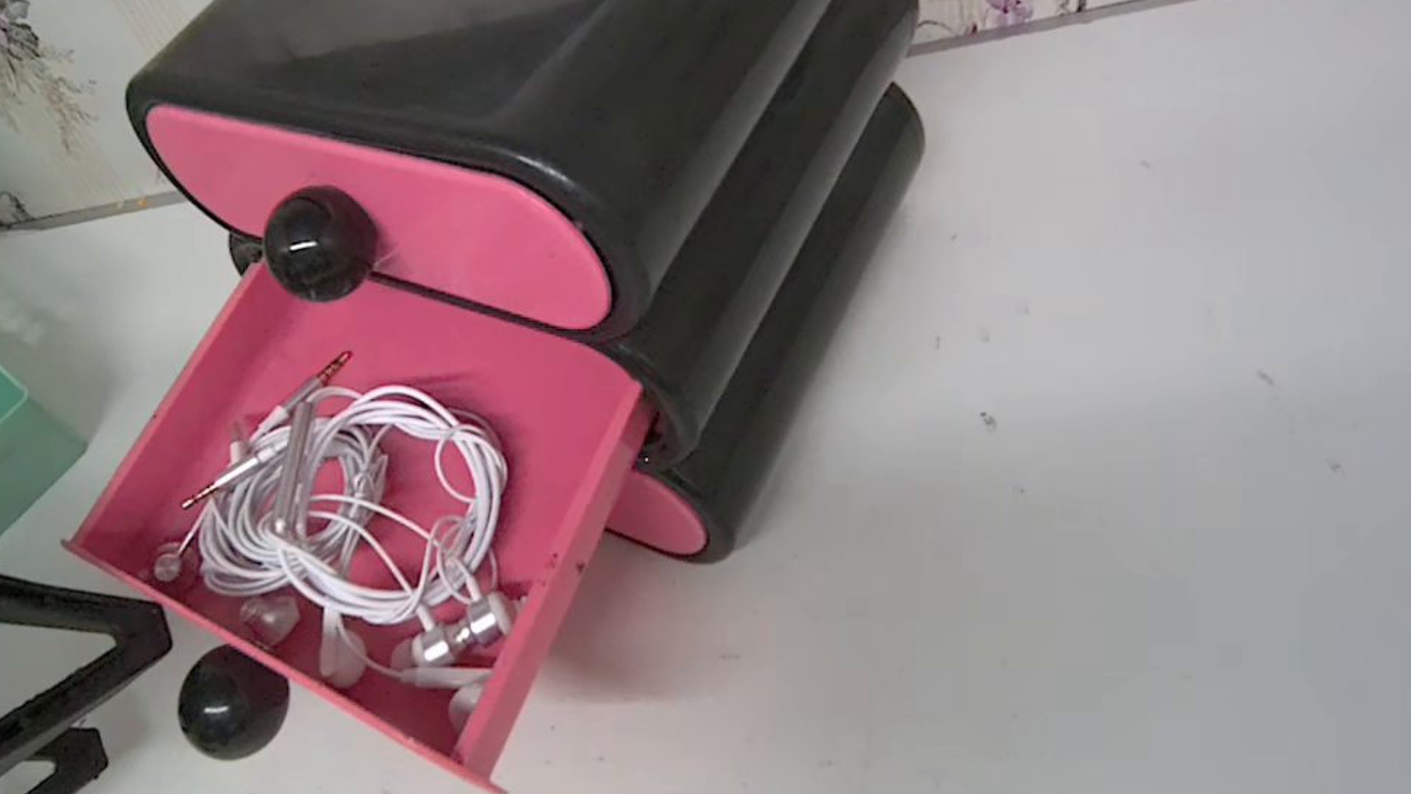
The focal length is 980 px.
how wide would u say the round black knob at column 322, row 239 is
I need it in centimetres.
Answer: 3.0 cm
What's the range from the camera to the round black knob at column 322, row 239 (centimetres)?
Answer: 27.0 cm
